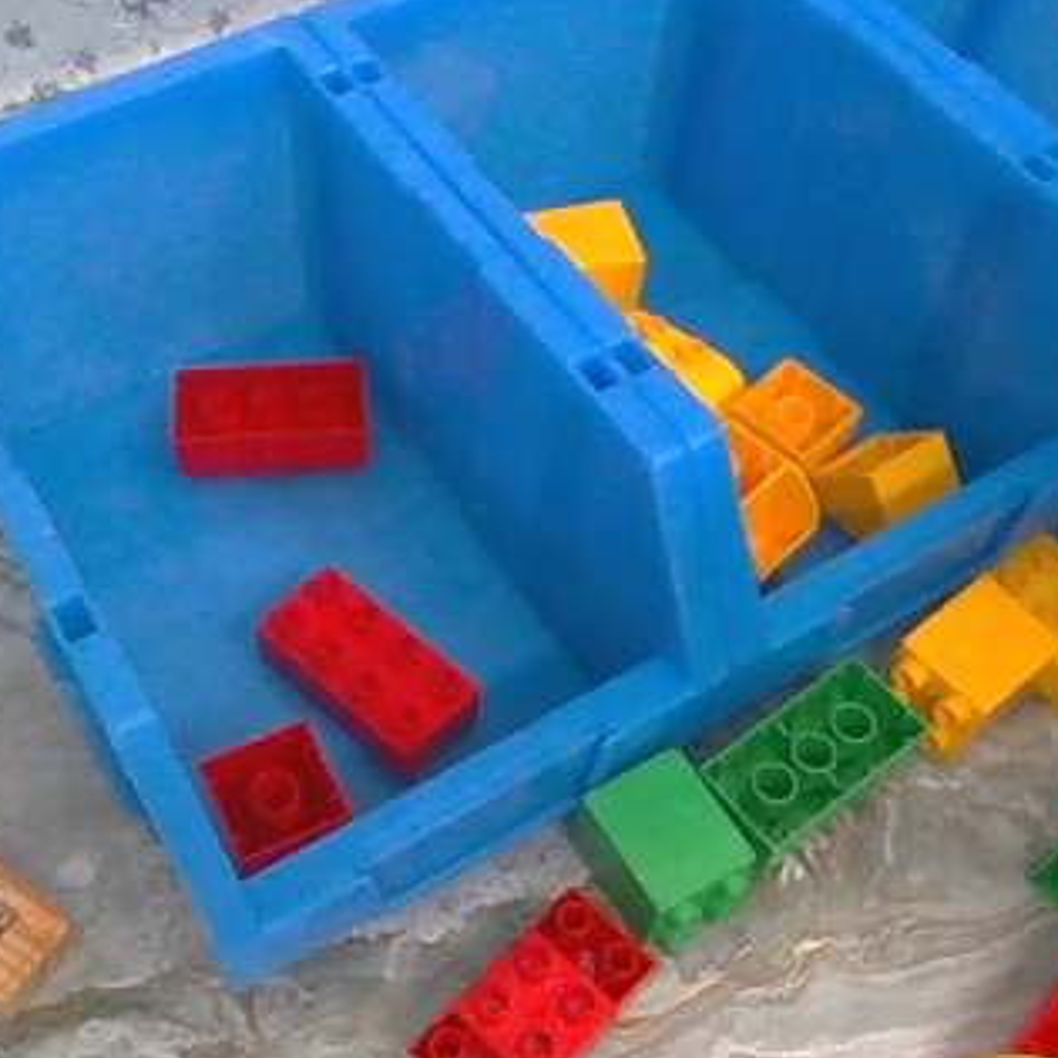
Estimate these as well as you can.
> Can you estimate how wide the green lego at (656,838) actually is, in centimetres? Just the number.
3.8
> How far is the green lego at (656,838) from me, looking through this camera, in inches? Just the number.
13.9
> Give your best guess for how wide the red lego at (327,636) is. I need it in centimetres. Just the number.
3.5
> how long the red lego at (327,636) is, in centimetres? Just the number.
6.7
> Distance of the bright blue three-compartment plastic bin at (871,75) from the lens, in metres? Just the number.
0.405
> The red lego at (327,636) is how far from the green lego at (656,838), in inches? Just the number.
4.4
